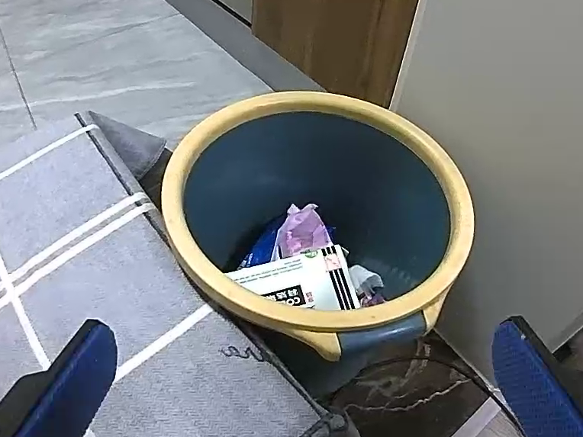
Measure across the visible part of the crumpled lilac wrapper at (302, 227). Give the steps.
Physical size ~ 4.8 cm
Edge pixels: (278, 234), (322, 222)
Size in pixels = sqrt((322 - 278)**2 + (234 - 222)**2) = 46 px
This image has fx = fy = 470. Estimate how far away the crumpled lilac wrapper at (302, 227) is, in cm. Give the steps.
Distance = focal length * physical size / size in pixels = 470 * 4.8 / 46 = 49.0 cm
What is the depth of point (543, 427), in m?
0.077
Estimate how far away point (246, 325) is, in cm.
32.3
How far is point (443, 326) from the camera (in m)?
0.576
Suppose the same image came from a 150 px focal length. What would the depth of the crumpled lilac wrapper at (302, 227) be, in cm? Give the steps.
Distance = focal length * physical size / size in pixels = 150 * 4.8 / 46 = 15.7 cm
